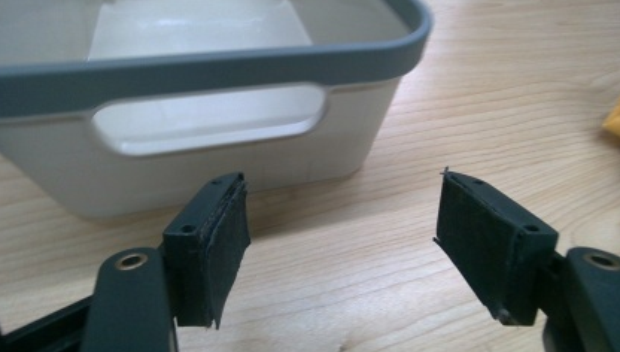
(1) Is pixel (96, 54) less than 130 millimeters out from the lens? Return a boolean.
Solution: False
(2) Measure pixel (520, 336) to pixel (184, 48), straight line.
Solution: My estimate is 301 millimeters.
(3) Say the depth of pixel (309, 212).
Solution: Roughly 179 millimeters.
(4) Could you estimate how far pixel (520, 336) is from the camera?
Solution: The camera is 146 millimeters from pixel (520, 336).
